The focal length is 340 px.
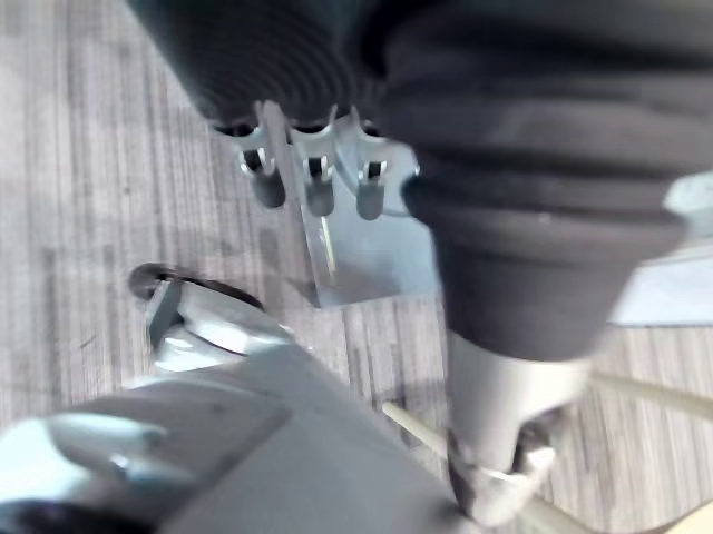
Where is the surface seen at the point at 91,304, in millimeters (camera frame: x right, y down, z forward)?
(-390, 37, 482)

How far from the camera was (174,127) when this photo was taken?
539mm

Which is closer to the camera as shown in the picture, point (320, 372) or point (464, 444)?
point (464, 444)

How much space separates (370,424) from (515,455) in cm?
5.5

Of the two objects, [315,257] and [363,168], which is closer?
[363,168]

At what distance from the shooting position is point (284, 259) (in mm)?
572

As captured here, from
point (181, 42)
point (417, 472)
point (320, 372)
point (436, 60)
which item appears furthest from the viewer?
point (320, 372)

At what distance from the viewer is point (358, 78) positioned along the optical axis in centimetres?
7.1

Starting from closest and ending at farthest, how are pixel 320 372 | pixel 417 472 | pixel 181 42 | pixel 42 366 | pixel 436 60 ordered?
pixel 436 60, pixel 181 42, pixel 417 472, pixel 320 372, pixel 42 366

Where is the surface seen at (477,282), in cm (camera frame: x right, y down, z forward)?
(2.0, 0.1, 5.9)

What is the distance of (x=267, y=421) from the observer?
0.106 m

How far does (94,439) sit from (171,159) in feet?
1.828

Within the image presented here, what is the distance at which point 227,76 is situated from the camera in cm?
8.1

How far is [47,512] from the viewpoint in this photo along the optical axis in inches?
2.75

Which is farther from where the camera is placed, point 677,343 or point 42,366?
point 677,343

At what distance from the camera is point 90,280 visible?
0.485 meters

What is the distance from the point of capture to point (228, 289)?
0.536 metres

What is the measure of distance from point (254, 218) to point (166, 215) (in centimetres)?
12.9

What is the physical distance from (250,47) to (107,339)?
0.555 meters

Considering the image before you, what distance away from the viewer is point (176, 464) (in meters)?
0.081

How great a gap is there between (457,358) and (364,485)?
0.138 ft

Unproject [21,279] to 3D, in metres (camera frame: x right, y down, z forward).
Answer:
(-0.471, 0.002, 0.460)

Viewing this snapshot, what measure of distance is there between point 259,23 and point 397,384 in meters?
0.610
